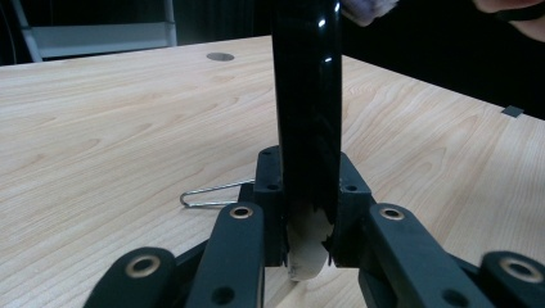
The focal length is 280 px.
Prompt: Tell me if the point at 36,31 is beyond 40 inches from the camera. (yes/no)
Response: Yes

Prompt: Compute the norm of the vector from the point at 472,220 to the point at 194,135. Report lengths in inches.
Response: 10.1 inches

Prompt: I'd like the distance from the camera to the point at 284,167. Report lengths in inches.
Response: 2.7 inches

Prompt: Find out if the point at 194,135 is farther than 8 inches from the camera
(yes/no)
Response: Yes

Prompt: How much is the distance from the point at 284,167 to the point at 487,203, in inches?
Response: 10.2 inches

Prompt: In three-dimensional space, how far apart are the point at 467,211 and the point at 36,31, in inches?
Response: 72.4 inches

